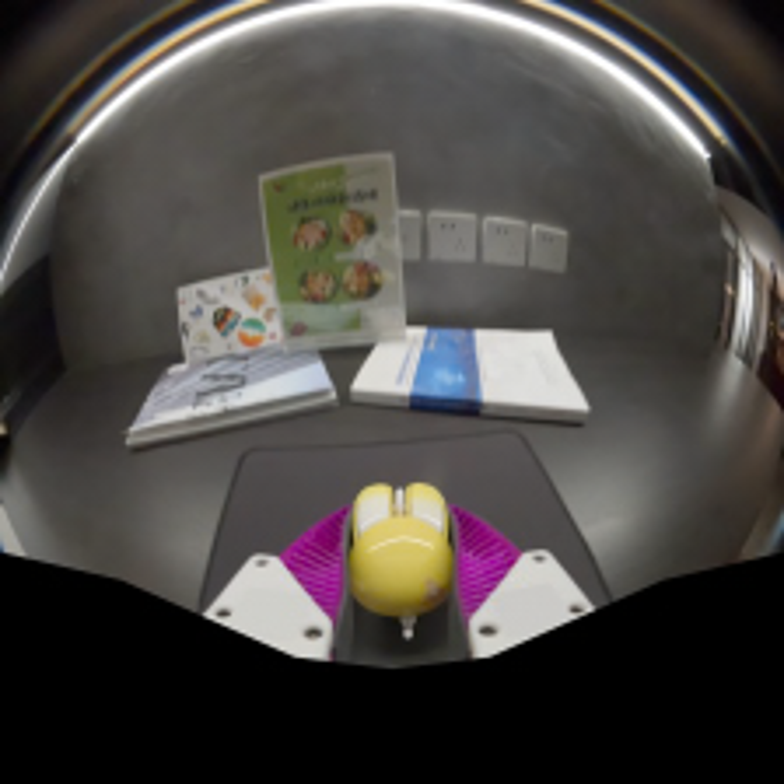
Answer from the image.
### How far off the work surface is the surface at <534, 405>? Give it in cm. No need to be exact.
2 centimetres

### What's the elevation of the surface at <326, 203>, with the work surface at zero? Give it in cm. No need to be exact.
25 centimetres

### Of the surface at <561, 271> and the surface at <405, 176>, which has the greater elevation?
The surface at <405, 176>

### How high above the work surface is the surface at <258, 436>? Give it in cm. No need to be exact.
0 centimetres

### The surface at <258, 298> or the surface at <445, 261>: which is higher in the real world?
The surface at <445, 261>

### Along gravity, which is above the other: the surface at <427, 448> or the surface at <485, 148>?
The surface at <485, 148>

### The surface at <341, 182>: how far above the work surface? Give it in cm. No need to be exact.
28 centimetres

